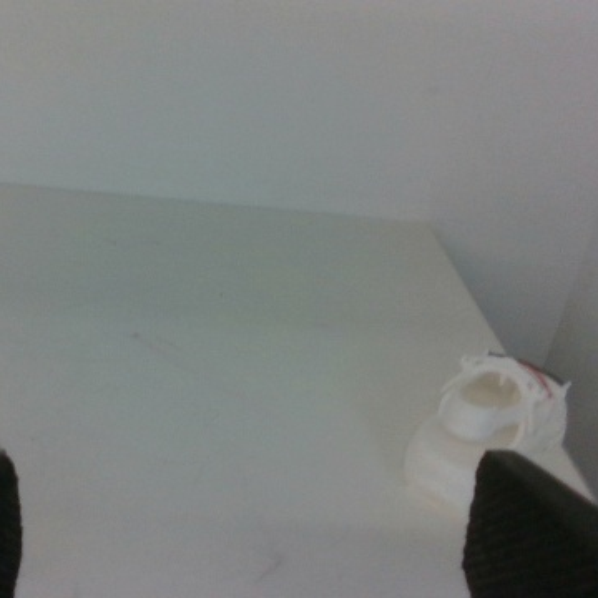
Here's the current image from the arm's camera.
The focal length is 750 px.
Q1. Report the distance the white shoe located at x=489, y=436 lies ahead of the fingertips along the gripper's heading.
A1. 21.1 cm or so.

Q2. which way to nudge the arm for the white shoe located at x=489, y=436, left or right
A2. Right for the white shoe located at x=489, y=436.

